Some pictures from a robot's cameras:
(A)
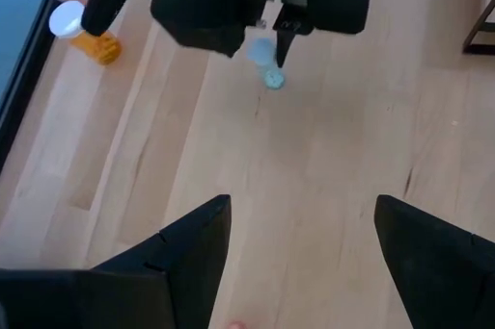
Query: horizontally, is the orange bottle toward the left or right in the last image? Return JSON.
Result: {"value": "left"}
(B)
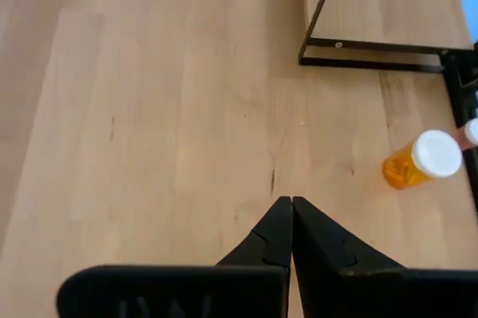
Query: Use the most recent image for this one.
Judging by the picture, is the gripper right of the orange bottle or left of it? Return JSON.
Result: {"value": "left"}
